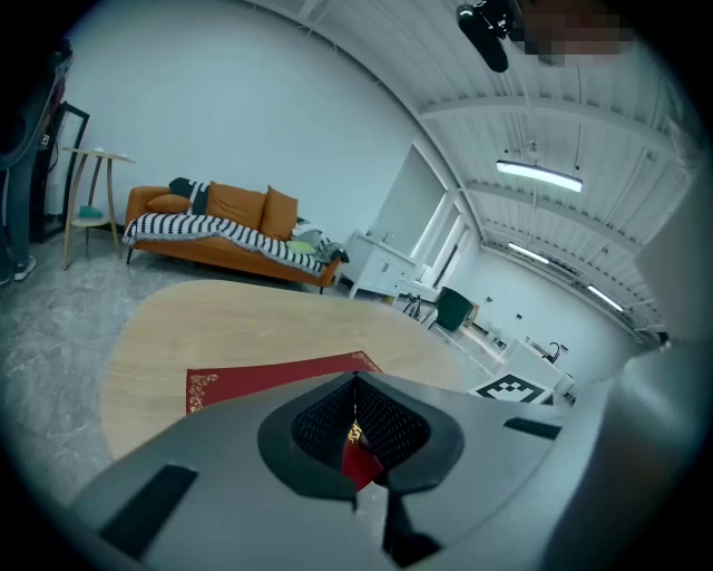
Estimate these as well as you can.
* **d(the striped blanket at (212,232), point (290,160)):** 1.12 m
* **the striped blanket at (212,232) distance from lens:** 0.89 m
* **depth to point (485,214):** 3.39 m
